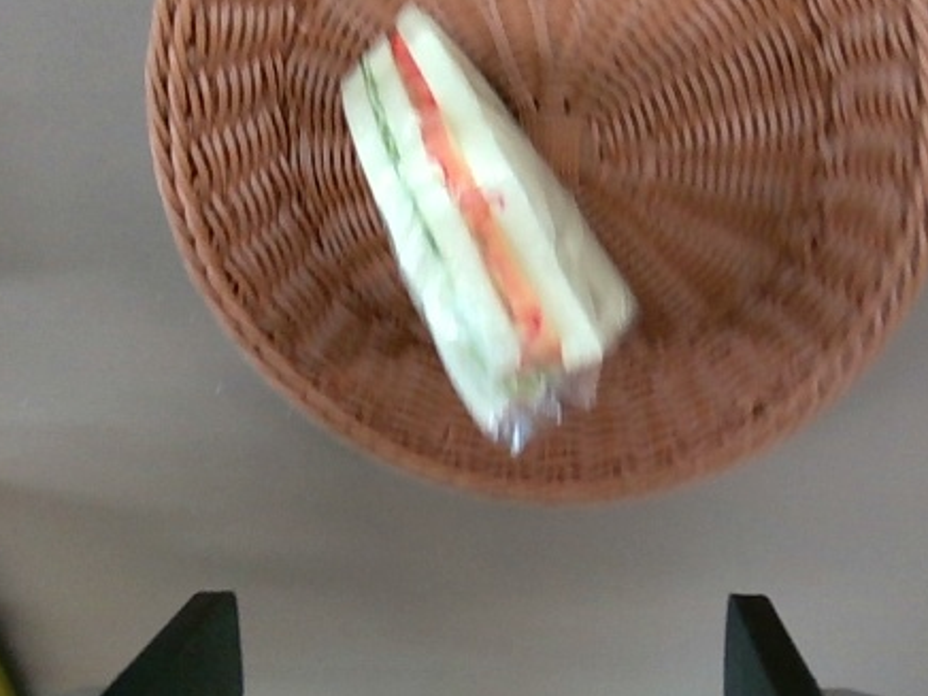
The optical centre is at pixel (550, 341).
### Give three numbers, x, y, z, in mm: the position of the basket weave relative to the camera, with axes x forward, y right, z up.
(310, 59, 125)

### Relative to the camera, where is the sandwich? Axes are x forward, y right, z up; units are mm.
(258, -10, 15)

